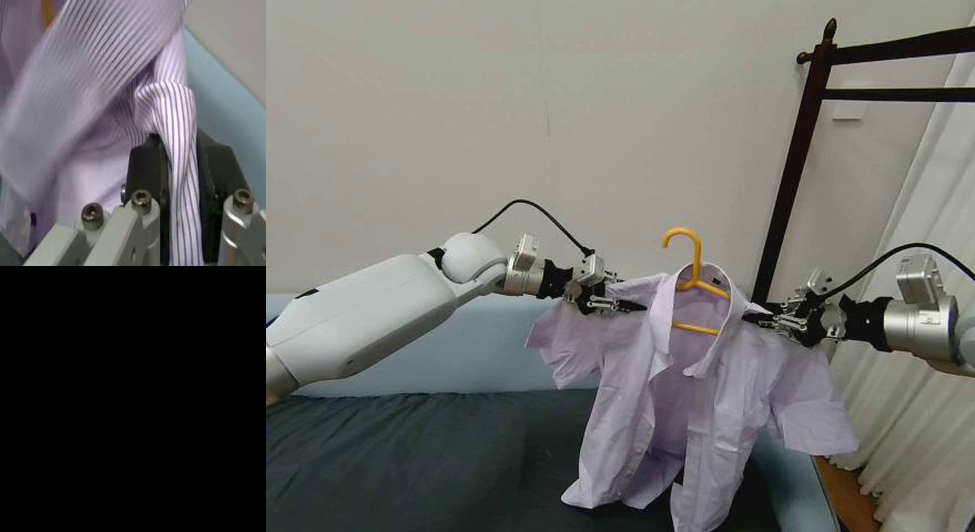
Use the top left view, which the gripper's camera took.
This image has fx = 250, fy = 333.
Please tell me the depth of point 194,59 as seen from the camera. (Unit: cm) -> 75.1
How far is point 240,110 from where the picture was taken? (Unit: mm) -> 678
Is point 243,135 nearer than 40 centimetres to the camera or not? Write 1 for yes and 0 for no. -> 0
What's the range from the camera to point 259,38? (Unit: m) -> 0.623
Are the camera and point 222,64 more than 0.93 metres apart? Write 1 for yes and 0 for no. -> 0
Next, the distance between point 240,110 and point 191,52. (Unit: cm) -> 20.1
